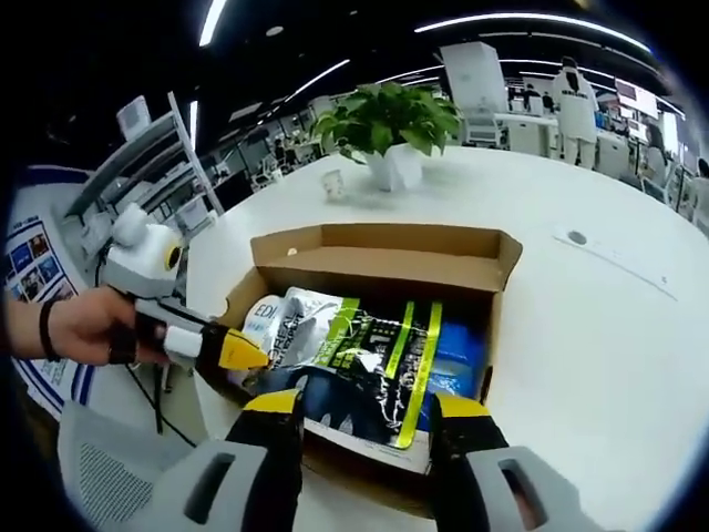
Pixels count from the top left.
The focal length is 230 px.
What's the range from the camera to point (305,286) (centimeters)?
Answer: 26.0 cm
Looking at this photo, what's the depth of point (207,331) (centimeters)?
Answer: 15.6 cm
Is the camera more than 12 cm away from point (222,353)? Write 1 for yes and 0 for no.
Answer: 1
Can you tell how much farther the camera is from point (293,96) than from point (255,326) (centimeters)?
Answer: 397.2 cm
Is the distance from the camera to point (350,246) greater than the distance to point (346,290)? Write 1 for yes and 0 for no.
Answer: 1
